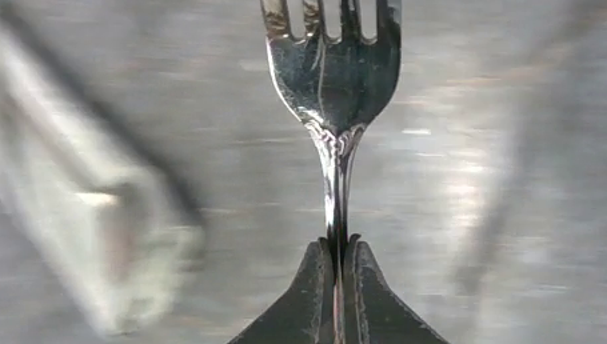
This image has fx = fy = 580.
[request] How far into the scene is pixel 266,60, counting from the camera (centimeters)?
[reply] I'd estimate 24.8 cm.
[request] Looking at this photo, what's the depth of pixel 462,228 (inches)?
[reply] Somewhere near 8.4 in.
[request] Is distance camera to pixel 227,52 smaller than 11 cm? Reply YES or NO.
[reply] NO
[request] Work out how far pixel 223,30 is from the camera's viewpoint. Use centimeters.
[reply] Roughly 25.9 cm.
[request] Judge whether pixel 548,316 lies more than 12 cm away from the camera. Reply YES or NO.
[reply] YES
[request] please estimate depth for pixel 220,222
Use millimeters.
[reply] 289 mm, roughly.
